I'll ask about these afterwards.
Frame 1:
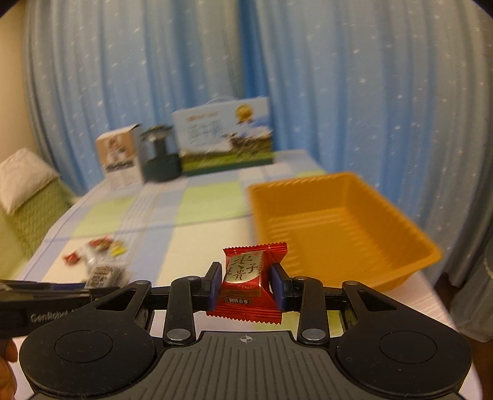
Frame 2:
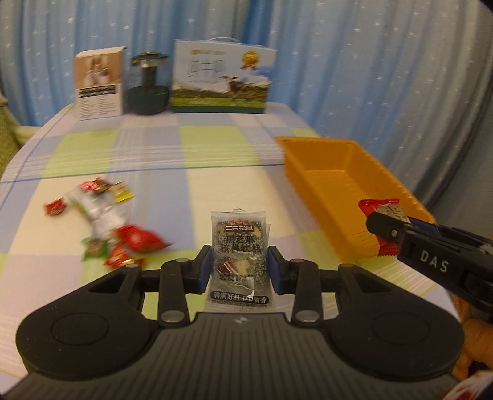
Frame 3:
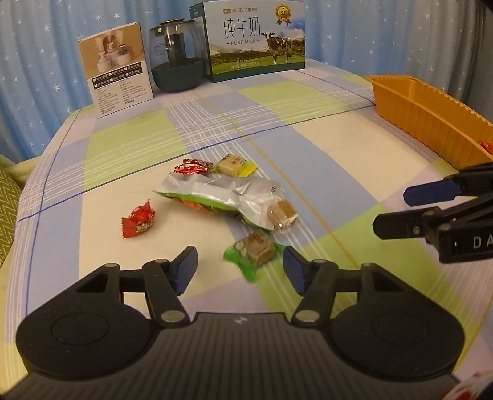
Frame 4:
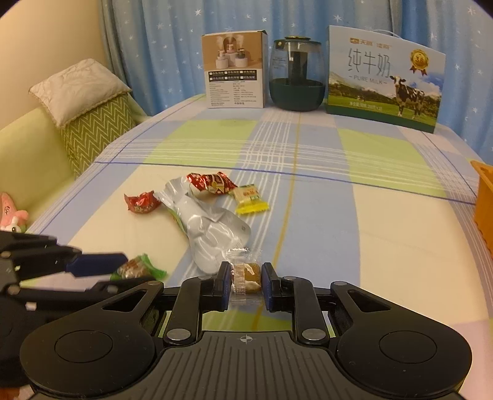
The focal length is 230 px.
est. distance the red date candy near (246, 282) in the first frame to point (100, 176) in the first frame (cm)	140
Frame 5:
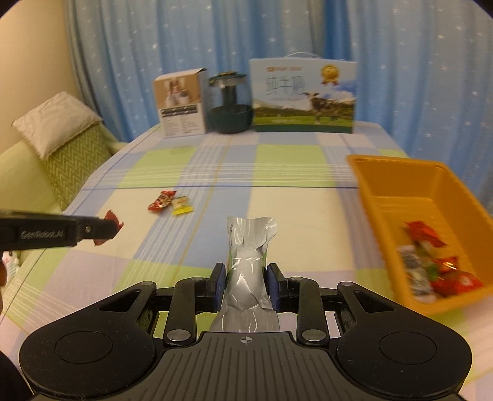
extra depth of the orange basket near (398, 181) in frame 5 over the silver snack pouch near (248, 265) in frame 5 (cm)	19
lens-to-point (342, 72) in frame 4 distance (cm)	37
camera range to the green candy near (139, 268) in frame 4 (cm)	16
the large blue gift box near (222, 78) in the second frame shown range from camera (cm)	56
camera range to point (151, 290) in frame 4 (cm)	8
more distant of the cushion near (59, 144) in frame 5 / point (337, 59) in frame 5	cushion near (59, 144) in frame 5
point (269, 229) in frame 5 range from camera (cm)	16
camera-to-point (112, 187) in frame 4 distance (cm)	28
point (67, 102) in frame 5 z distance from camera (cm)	91
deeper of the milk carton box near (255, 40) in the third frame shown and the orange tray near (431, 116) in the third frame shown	milk carton box
